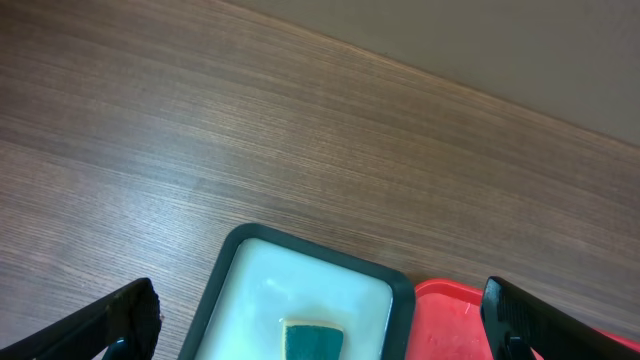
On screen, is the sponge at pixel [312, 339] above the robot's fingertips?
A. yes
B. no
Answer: B
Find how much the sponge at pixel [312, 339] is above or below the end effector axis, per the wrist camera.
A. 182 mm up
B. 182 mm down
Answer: B
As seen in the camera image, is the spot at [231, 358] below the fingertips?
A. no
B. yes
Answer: B
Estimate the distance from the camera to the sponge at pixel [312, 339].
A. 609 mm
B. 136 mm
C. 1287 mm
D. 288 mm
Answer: D
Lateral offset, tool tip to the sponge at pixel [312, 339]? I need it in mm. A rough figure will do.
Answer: 7 mm left
